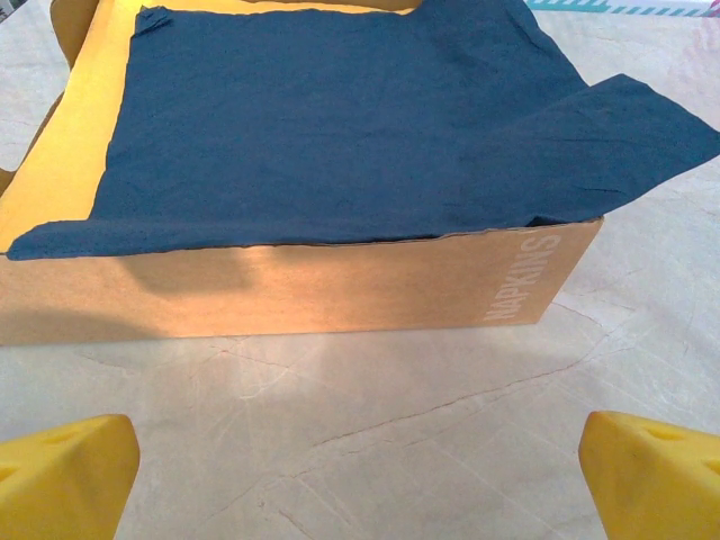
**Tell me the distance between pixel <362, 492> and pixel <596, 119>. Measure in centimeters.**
Close to 14.0 centimeters.

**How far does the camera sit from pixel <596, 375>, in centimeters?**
About 15.8 centimeters.

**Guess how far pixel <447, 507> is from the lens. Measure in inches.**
Roughly 5.2 inches from the viewpoint.

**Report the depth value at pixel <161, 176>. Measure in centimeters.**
The camera is 17.1 centimeters from pixel <161, 176>.

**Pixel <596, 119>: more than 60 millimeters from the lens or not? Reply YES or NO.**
YES

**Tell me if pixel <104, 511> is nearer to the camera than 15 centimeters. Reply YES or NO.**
YES

